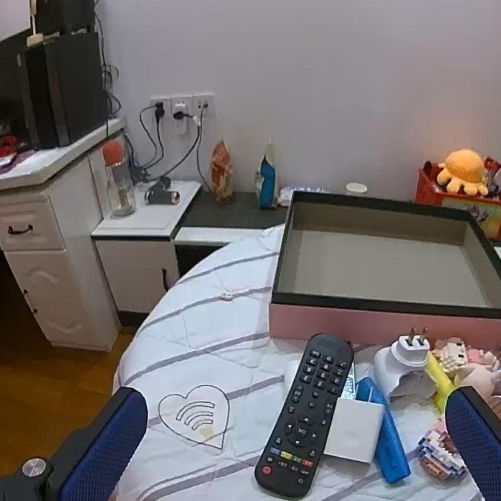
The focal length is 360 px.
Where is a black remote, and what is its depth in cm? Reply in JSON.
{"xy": [287, 464], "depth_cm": 25.2}
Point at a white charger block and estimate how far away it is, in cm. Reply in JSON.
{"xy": [355, 425], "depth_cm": 26.8}
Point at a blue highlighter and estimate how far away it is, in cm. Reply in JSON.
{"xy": [390, 459], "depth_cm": 25.8}
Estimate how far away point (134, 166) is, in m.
1.273
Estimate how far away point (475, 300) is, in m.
0.424
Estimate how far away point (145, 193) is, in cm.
118.6
